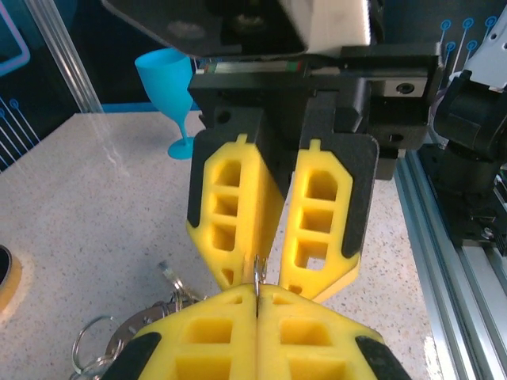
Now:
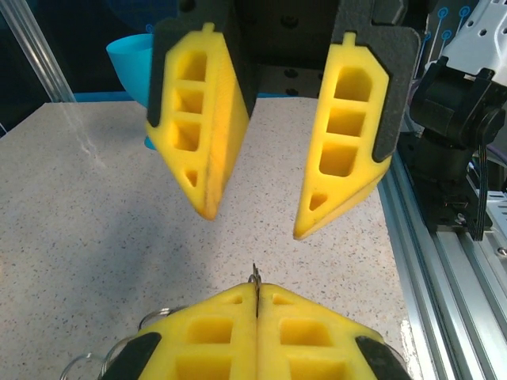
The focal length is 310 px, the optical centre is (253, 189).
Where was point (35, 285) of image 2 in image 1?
[63, 288]
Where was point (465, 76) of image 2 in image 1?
[490, 88]
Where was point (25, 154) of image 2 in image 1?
[56, 162]
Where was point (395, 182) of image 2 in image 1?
[418, 194]
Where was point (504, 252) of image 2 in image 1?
out of view
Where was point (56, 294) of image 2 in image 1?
[82, 297]
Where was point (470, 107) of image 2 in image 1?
[498, 119]
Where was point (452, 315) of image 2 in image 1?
[480, 334]
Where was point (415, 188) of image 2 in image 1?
[439, 200]
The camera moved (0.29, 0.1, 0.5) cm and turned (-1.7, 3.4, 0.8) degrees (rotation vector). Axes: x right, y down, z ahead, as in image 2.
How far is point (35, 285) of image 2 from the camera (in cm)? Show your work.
Same point in image 1: (63, 288)
Lens distortion: small
Corrected for the turn = (63, 288) rotated by (1.7, -3.4, -0.8) degrees = (40, 284)
Shift in x = 40 − 35 = 5 px, too small to triangulate
Estimated depth ≈ 35.0 cm
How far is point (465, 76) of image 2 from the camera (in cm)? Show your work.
Same point in image 1: (490, 88)
Lens distortion: small
Corrected for the turn = (490, 88) rotated by (1.7, -3.4, -0.8) degrees = (463, 79)
Shift in y = 79 − 76 = 3 px, too small to triangulate
Estimated depth ≈ 31.3 cm
